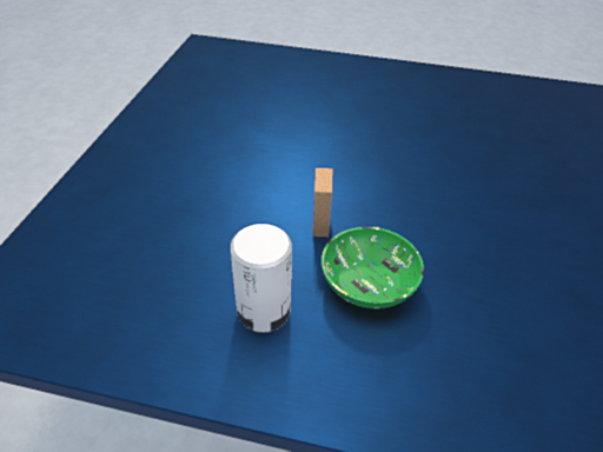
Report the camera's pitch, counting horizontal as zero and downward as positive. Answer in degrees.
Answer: ~44°.
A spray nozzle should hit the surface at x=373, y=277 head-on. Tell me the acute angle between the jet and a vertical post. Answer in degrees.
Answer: ~0°.
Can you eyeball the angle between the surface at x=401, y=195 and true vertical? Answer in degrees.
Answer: ~90°.
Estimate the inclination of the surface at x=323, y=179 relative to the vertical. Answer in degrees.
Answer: ~90°.
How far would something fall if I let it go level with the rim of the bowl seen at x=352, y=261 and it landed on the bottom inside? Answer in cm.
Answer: ~3.3 cm.
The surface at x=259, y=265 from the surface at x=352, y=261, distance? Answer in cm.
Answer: ~20.0 cm.
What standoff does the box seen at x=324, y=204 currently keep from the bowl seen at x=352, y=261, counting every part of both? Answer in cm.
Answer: ~3.0 cm.
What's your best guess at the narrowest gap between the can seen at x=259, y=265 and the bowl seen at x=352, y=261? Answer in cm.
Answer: ~4.8 cm.
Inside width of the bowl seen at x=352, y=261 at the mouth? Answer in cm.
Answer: ~12.3 cm.
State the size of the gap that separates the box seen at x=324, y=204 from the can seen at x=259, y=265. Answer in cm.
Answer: ~11.4 cm.
